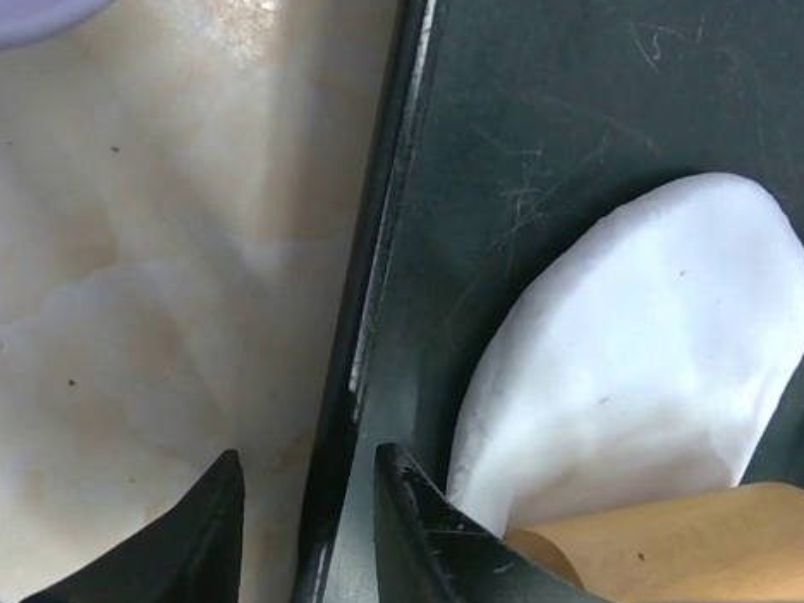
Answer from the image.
Prompt: Gust hitting the rolling pin at (x=748, y=545) on its centre-facing side: would it move right or left in the photo?
A. right
B. left
Response: A

Prompt: Should someone behind the camera, looking the same way, grab the rolling pin at (x=748, y=545) with their left or right hand if they want to reach across their body?
A. left
B. right
Response: A

